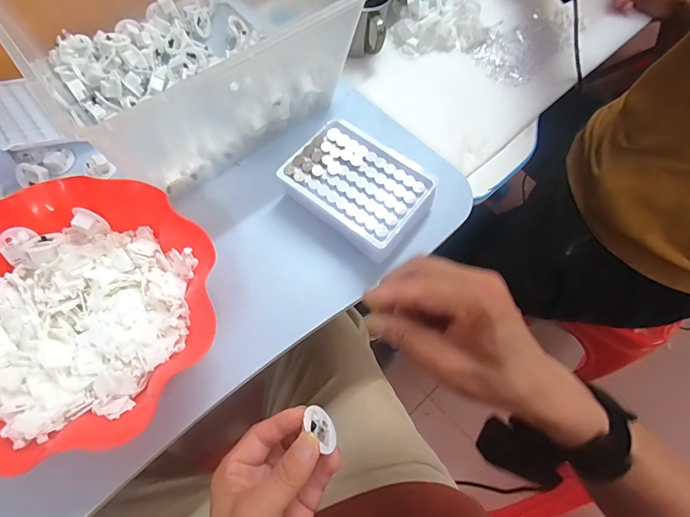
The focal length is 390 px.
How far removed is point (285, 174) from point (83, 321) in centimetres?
21.7

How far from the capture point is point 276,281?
14.93 inches

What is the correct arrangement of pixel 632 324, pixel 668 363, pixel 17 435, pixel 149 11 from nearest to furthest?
pixel 17 435 < pixel 149 11 < pixel 632 324 < pixel 668 363

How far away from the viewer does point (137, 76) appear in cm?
43.1

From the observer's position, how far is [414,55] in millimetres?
587

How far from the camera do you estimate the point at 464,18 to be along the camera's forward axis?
60.1cm

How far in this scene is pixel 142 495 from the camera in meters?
0.390

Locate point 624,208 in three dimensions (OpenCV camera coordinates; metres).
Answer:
(0.360, -0.065, 0.542)

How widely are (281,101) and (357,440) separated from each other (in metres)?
0.374

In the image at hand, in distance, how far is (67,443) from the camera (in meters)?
0.250

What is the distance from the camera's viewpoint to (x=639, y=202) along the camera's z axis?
531 millimetres

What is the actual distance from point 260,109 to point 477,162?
11.65 inches

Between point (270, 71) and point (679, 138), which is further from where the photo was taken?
point (679, 138)

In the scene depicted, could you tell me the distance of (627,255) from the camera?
558 mm

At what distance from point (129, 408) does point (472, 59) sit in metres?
0.626

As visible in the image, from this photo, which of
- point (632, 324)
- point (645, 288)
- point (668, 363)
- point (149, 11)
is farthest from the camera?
point (668, 363)

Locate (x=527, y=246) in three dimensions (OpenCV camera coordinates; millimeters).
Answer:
(263, -17, 595)

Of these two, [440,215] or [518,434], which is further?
[440,215]

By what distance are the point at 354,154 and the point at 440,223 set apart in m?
0.116

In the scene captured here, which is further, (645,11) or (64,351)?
(645,11)

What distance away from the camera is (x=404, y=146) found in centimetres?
45.6

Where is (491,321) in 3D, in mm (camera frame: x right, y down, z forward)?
(87, 38, 244)

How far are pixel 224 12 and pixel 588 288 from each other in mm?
634
